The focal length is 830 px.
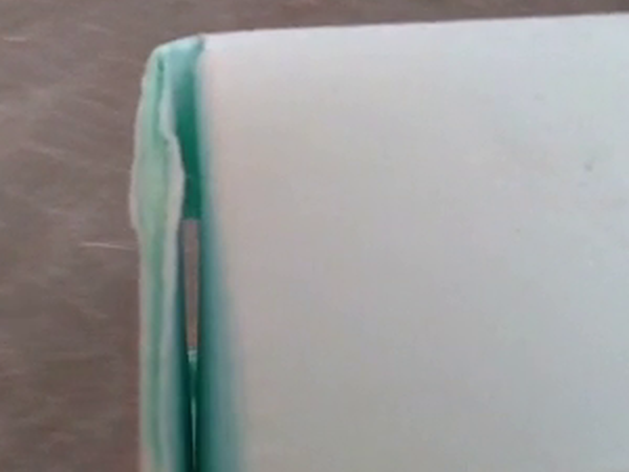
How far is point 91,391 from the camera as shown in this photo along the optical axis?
16.3 centimetres

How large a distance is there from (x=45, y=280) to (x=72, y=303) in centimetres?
1.0

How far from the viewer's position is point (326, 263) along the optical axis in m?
0.049

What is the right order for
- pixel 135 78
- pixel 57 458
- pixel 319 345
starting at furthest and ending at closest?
pixel 135 78, pixel 57 458, pixel 319 345

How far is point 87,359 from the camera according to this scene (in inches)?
6.65

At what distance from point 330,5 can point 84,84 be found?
0.094m

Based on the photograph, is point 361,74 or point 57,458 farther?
point 57,458

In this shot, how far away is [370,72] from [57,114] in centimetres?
19.1

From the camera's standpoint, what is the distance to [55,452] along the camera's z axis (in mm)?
152

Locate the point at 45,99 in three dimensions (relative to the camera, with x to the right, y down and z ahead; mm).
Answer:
(-78, -40, 236)

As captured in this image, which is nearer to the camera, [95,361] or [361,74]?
[361,74]

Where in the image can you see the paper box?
(525, 315)

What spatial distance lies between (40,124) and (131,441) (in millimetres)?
109

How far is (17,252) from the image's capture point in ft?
0.623

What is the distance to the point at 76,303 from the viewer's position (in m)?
0.180

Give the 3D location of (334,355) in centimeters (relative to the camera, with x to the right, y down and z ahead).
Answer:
(0.1, 0.7, 4.7)

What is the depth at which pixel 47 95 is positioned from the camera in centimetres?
23.8

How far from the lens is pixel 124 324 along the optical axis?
0.582 ft
